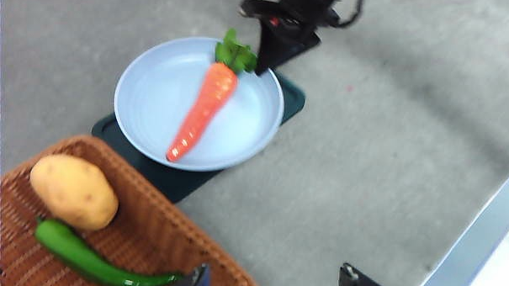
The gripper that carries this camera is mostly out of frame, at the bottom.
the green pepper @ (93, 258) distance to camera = 38.1 cm
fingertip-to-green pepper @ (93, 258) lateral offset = 18.0 cm left
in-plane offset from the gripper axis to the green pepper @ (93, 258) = 18.0 cm left, 11.6 cm down
